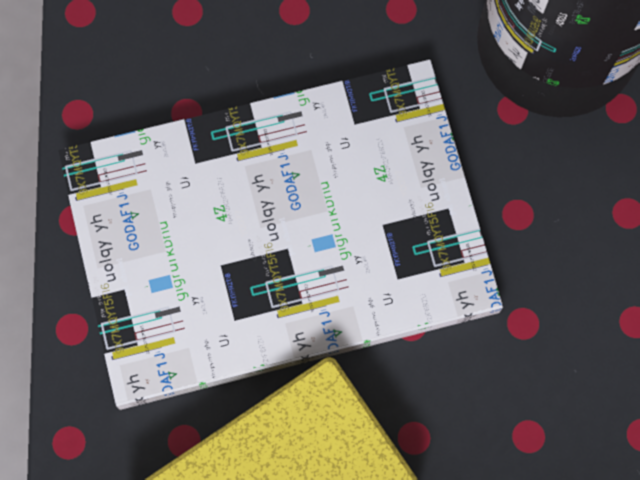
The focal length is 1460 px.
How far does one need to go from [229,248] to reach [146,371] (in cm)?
6.5

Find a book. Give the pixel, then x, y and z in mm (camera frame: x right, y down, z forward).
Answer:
(277, 233), at (-19, -3, 648)

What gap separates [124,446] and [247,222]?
11.2 centimetres

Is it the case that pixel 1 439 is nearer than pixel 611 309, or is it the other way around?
pixel 611 309

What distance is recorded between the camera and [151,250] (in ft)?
2.120

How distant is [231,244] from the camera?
2.123 ft

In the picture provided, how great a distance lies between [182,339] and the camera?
25.07 inches

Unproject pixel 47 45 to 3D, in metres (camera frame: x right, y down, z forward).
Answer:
(-0.127, -0.091, 0.682)

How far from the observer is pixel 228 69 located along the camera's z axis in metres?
0.680

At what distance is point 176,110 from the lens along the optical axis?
675 mm

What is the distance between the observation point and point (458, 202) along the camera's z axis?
65.2 centimetres

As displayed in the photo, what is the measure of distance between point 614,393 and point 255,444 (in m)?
0.163

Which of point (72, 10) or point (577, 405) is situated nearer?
point (577, 405)

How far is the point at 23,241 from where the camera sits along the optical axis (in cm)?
145.6

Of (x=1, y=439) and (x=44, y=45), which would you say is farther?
(x=1, y=439)

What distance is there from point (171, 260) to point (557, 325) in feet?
0.571

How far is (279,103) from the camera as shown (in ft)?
2.175

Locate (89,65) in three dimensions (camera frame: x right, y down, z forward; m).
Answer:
(-0.107, -0.081, 0.680)
